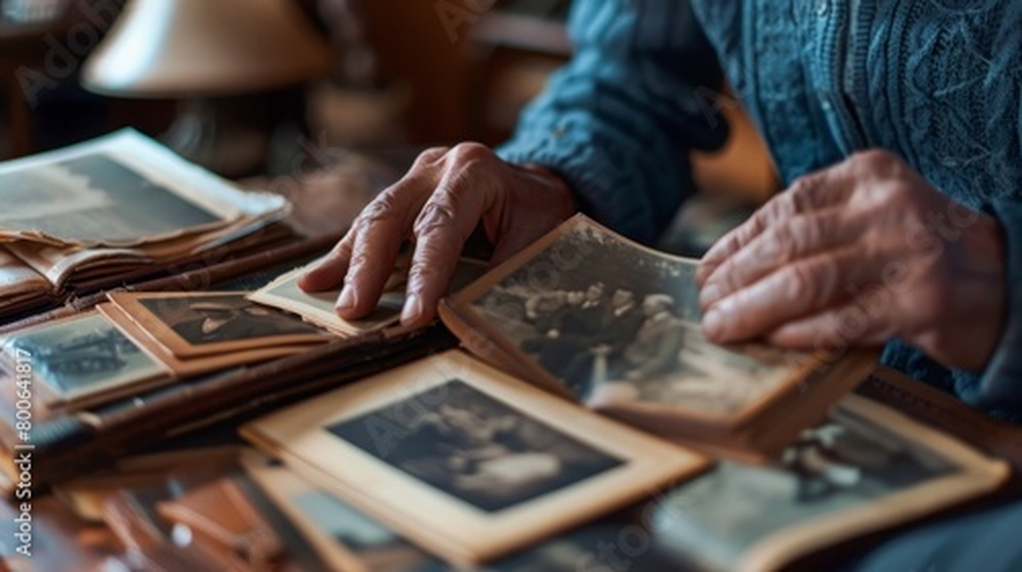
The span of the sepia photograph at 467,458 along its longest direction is 190 mm.
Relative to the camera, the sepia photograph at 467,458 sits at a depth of 773 mm.
